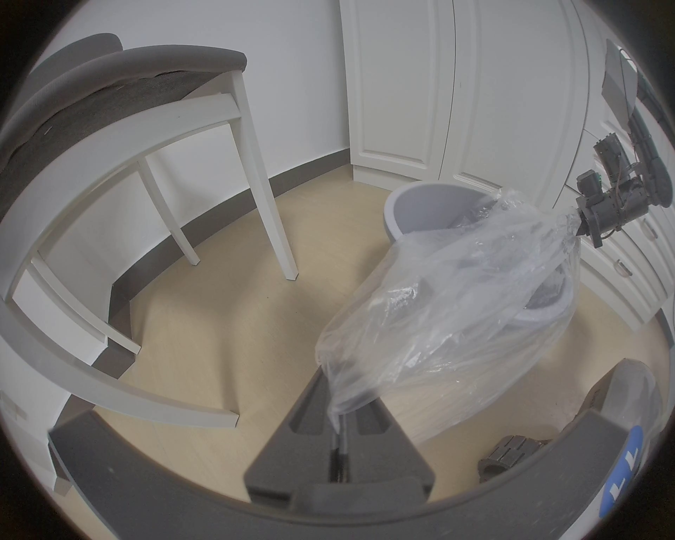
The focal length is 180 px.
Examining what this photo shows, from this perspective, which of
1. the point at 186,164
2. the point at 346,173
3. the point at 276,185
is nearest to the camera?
the point at 186,164

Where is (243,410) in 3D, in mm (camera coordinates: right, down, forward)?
(-165, 249, 249)

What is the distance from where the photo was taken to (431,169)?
1.807 ft

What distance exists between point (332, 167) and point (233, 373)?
104.2 cm

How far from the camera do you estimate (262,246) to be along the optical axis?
1.786 ft

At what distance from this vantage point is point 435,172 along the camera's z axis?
1.806ft

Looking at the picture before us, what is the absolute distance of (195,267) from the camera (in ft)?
1.663

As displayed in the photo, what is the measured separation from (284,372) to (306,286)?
0.648 feet

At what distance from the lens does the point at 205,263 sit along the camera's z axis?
0.516 metres

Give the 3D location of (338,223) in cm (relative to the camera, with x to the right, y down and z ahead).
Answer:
(0.5, -15.5, 59.4)

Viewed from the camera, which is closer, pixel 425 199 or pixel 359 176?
pixel 425 199

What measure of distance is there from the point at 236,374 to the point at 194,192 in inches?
23.49

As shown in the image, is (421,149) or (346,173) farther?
(346,173)

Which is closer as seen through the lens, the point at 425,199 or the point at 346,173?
the point at 425,199

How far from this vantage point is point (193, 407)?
0.514 feet

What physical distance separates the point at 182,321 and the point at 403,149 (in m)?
0.888

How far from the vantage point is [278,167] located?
2.339ft

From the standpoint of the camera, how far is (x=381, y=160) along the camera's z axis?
65.4 centimetres

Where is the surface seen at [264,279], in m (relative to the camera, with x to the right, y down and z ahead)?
(-0.186, 0.025, 0.450)

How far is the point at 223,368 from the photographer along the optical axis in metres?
0.300

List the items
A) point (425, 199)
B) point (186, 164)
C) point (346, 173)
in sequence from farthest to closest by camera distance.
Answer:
point (346, 173) > point (186, 164) > point (425, 199)

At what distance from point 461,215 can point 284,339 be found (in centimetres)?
38.4

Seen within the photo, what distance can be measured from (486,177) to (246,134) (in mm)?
657
